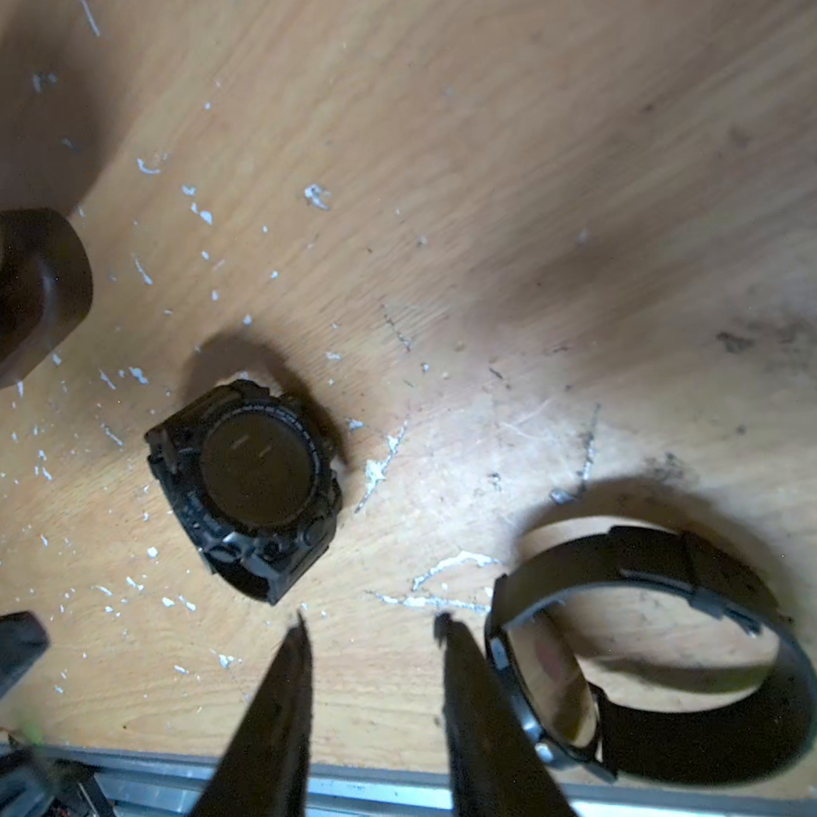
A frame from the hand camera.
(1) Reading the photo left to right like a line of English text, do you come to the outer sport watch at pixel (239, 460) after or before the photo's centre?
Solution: Before
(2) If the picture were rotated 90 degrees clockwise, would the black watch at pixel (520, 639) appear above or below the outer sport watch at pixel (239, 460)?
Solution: Below
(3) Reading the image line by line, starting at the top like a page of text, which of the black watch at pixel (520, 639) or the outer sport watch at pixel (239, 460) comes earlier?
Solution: The outer sport watch
